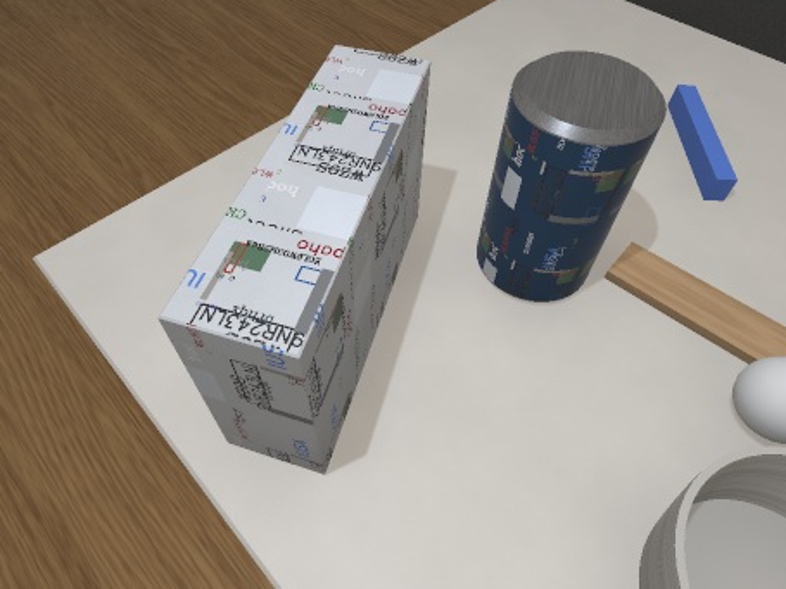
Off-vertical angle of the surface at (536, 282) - 0°
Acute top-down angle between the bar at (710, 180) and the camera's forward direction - 2°
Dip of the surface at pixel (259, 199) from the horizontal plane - 0°
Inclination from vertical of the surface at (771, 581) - 90°
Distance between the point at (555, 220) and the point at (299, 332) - 14.5 cm
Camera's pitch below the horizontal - 55°
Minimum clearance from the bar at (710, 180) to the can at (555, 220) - 9.9 cm
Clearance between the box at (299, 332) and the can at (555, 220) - 4.1 cm
